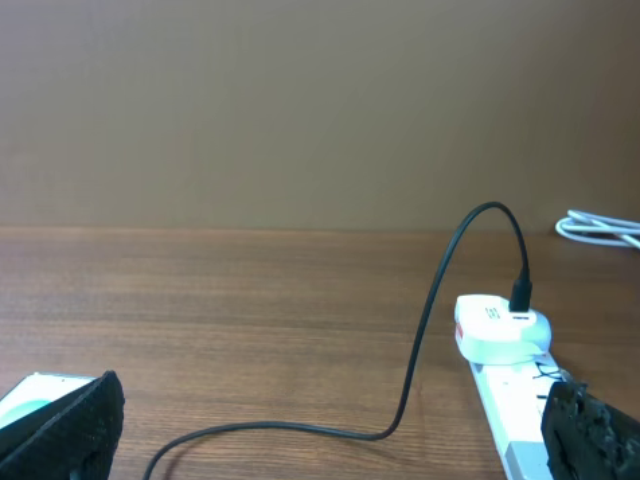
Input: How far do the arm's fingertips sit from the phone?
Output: Distance is 35.3 cm.
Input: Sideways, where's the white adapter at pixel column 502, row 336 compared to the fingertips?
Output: 12.9 cm to the right, approximately.
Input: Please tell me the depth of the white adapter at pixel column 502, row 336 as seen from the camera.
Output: Looks like 33.7 cm.
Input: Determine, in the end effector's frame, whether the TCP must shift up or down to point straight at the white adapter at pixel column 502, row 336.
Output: Move down.
